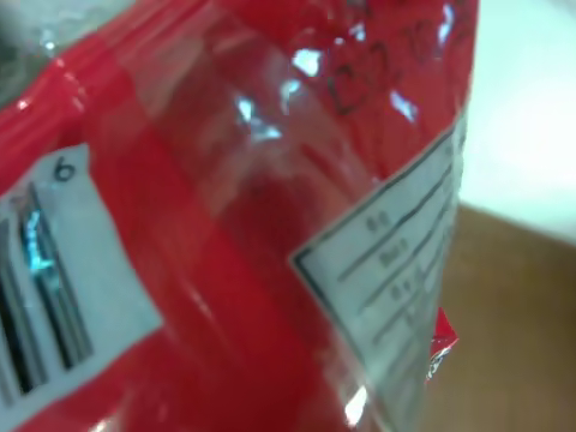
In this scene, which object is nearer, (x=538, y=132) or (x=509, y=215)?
(x=538, y=132)

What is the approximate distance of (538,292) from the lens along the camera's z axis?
805 millimetres

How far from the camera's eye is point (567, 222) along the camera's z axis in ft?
2.640

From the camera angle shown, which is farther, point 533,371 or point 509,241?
point 509,241

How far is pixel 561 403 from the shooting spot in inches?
29.08

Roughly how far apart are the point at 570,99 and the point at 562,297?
1.797ft

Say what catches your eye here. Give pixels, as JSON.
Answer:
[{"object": "white label", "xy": [391, 257]}, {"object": "barcode", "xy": [7, 305]}]

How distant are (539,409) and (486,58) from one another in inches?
25.60

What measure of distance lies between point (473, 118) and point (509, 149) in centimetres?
10.8

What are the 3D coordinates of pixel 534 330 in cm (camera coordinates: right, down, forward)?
(49.1, 22.8, 76.6)

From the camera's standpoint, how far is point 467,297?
2.329ft

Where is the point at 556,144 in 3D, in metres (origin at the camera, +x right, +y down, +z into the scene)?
(0.389, -0.104, 0.558)

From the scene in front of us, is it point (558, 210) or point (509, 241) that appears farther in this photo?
point (509, 241)

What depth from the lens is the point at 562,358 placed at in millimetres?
779

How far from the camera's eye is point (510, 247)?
806 mm

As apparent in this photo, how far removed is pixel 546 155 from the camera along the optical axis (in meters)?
0.586

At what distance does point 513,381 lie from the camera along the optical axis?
2.296ft

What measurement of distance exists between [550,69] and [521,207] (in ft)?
1.294
